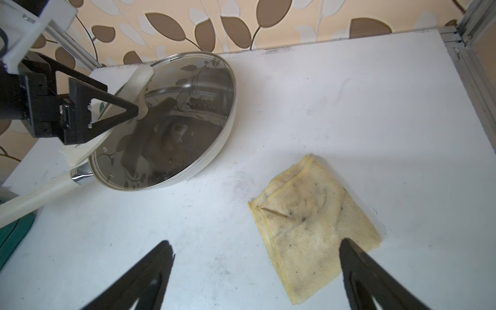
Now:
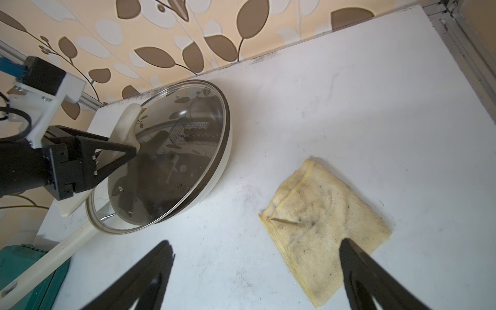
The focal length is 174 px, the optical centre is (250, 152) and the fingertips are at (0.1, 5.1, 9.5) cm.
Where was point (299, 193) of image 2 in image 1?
[293, 187]
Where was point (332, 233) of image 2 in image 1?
[322, 232]
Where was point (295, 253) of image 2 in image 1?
[280, 246]
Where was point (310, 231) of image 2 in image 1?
[299, 227]
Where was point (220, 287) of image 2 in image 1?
[195, 270]
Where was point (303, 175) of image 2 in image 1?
[301, 170]
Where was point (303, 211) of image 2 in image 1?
[296, 206]
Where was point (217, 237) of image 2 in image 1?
[200, 219]
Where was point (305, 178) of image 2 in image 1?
[302, 173]
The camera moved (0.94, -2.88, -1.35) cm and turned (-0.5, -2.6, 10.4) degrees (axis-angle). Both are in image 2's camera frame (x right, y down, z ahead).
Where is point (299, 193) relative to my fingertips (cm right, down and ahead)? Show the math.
In image 1: (293, 187)
Lens distortion: small
Corrected for the turn = (293, 187) rotated by (0.5, 2.6, -10.4) degrees = (307, 177)
Disparity in y = 177 - 193 = -16 px
Pixels from centre = 177 - 152 = 25 px
Depth = (focal length × move down - pixels from centre × move ahead) / disparity = (174 × (-2.88) - 25 × (-1.35)) / (-16) = (-501.12 - (-33.75)) / (-16) = -467.37 / (-16) = 29.2 cm
Right of the camera ≈ 8.2 cm
Down from the camera ≈ 6.5 cm
Offset = (right, down, depth) - fingertips = (8.2, 6.5, 29.2) - (0.1, 5.1, 9.5) = (8.1, 1.4, 19.7) cm
Between the fingers? no
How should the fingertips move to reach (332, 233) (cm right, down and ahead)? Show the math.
In image 1: (322, 232)
Lens distortion: small
Corrected for the turn = (322, 232) rotated by (0.5, 2.6, -10.4) degrees = (345, 217)
Disparity in y = 217 - 233 = -16 px
Pixels from centre = 217 - 152 = 65 px
Depth = (focal length × move down - pixels from centre × move ahead) / disparity = (174 × (-2.88) - 65 × (-1.35)) / (-16) = (-501.12 - (-87.75)) / (-16) = -413.37 / (-16) = 25.8 cm
Right of the camera ≈ 12.2 cm
Down from the camera ≈ 11.2 cm
Offset = (right, down, depth) - fingertips = (12.2, 11.2, 25.8) - (0.1, 5.1, 9.5) = (12.1, 6.1, 16.3) cm
Between the fingers? no
